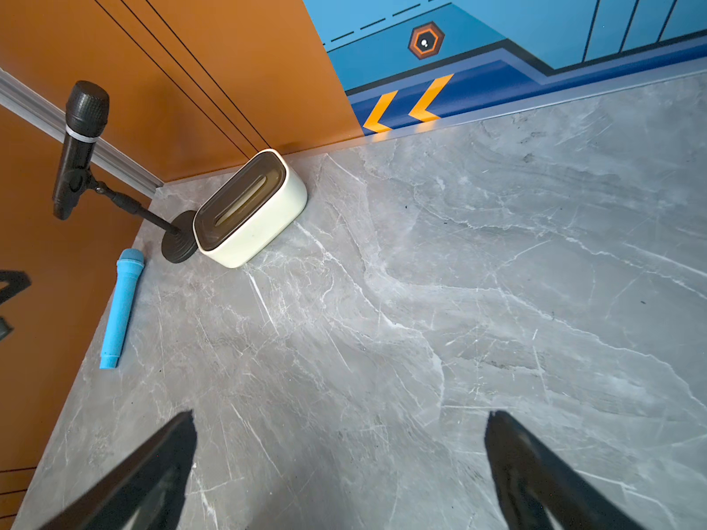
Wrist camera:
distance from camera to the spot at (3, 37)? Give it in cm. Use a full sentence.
In camera coordinates, the spot at (3, 37) has a depth of 46.2 centimetres.
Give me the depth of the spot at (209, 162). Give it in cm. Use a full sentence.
Seen from the camera, the spot at (209, 162) lies at a depth of 69.3 centimetres.
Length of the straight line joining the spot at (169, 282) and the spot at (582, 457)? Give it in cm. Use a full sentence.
The segment joining the spot at (169, 282) and the spot at (582, 457) has a length of 68.9 centimetres.
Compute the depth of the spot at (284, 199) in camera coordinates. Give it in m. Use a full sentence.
The range from the camera to the spot at (284, 199) is 0.483 metres.
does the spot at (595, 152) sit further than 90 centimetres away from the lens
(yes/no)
no
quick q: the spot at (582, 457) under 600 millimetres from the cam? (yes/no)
yes
